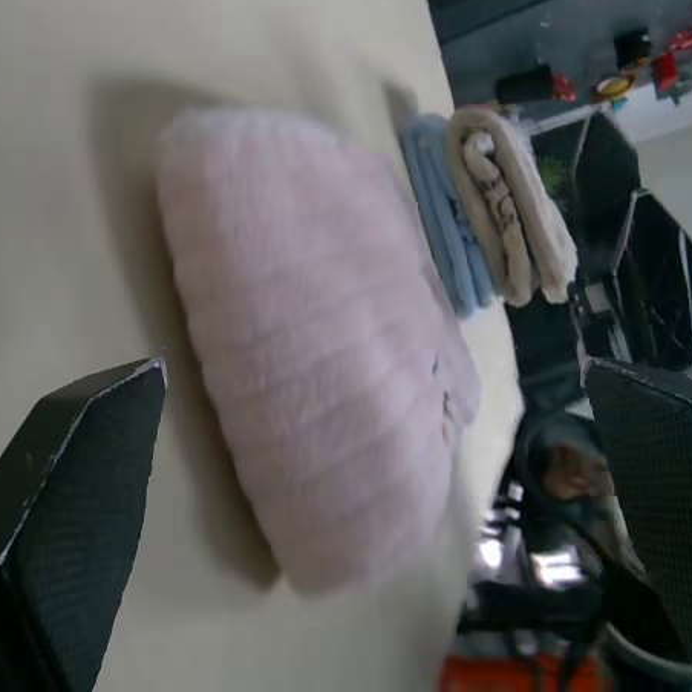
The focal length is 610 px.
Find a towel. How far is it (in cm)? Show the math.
Location: (306, 401)
Opposite edges: (242, 108), (407, 560)
Span in pixels = √((407 − 242)² + (560 − 108)²) = 481 px
Actual span ≈ 13.0 cm
Depth = focal length × actual span ÷ span in pixels = 610 × 13.0 ÷ 481 = 16.5 cm
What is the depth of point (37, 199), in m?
0.12
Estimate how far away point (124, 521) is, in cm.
8.4
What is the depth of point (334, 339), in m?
0.16
